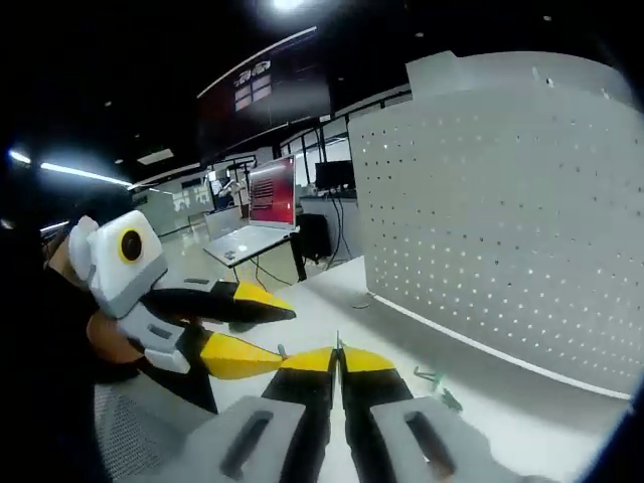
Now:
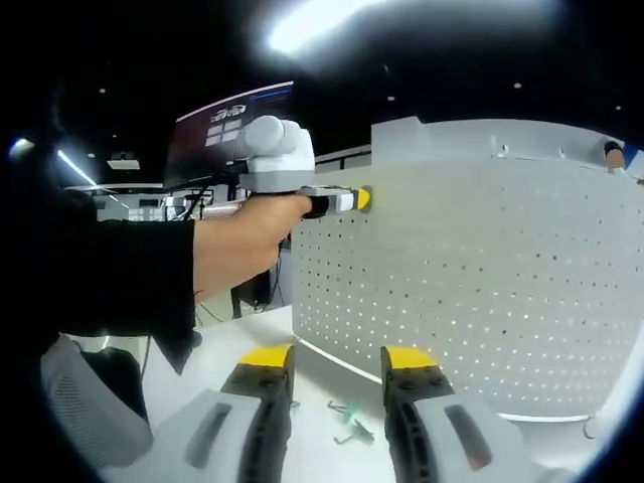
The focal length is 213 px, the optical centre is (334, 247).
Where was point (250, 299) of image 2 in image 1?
[310, 253]
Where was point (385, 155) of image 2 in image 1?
[426, 90]
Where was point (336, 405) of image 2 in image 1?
[422, 371]
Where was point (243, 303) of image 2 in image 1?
[305, 259]
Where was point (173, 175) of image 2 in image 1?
[209, 148]
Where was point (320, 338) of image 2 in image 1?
[399, 294]
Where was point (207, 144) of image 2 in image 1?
[238, 108]
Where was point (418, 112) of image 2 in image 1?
[450, 47]
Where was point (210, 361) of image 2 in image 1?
[281, 334]
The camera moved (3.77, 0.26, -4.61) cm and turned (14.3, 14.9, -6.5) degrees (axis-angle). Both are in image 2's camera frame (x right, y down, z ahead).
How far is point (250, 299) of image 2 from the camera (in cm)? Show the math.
Match in image 1: (310, 253)
Lens distortion: too large to triangulate
Estimated depth: about 245.8 cm
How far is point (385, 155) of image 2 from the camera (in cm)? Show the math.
Match in image 1: (426, 90)
Lens distortion: too large to triangulate
Estimated depth: about 282.7 cm
